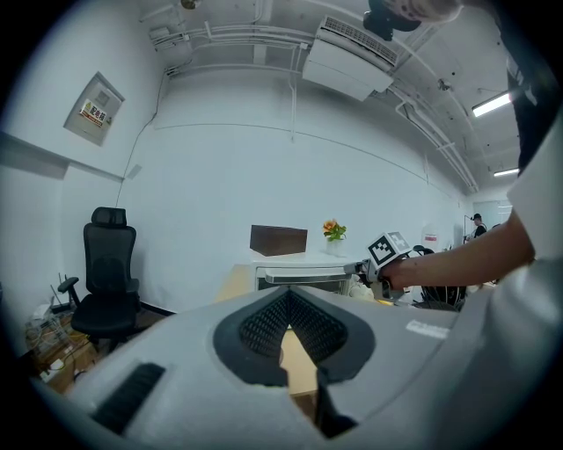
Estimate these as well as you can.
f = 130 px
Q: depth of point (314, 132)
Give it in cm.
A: 131.1
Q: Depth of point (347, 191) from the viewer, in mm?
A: 1343
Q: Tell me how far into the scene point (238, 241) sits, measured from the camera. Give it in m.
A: 1.164
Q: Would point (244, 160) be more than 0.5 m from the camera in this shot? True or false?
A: True.
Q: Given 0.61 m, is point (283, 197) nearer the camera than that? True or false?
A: False.
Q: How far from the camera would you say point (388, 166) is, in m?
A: 1.467
